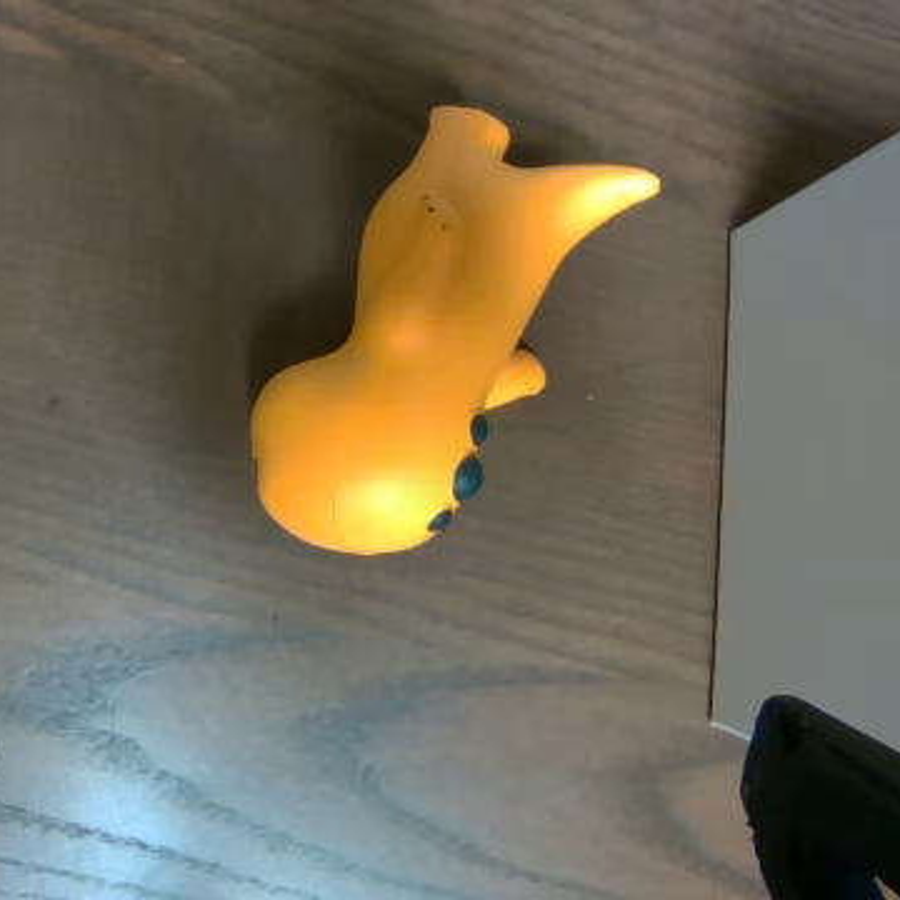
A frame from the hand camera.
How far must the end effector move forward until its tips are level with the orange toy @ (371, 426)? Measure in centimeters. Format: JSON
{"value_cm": 13.2}
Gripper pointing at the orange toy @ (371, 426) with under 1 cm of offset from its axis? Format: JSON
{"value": false}
